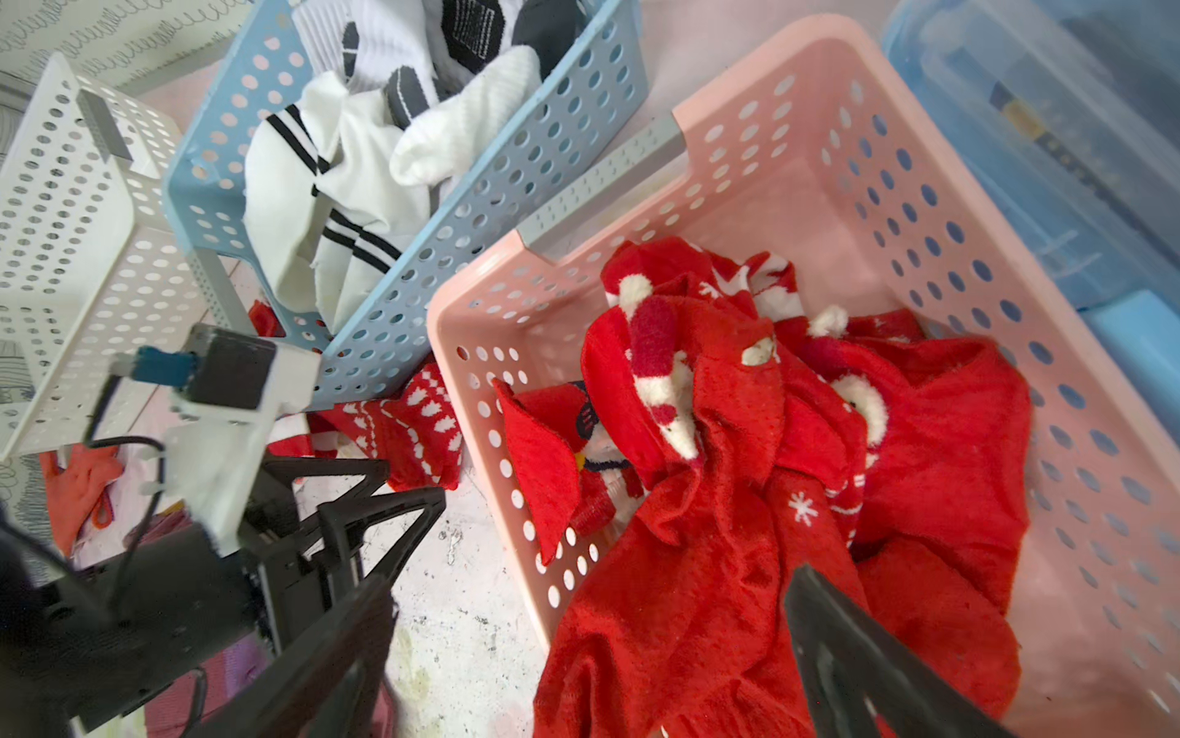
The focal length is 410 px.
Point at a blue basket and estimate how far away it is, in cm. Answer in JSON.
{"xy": [563, 126], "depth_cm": 21.2}
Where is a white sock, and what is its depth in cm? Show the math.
Location: (452, 131)
Edge pixels: (402, 184), (534, 51)
Apparent size = √((534 − 402)² + (184 − 51)²) = 187 px
Physical size ≈ 9.0 cm
Depth = focal length × physical size ÷ apparent size = 410 × 9.0 ÷ 187 = 19.7 cm
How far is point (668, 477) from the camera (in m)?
0.19
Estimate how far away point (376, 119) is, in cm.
22.8
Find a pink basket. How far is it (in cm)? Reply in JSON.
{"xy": [825, 175], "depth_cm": 20.7}
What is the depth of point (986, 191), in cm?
13.2
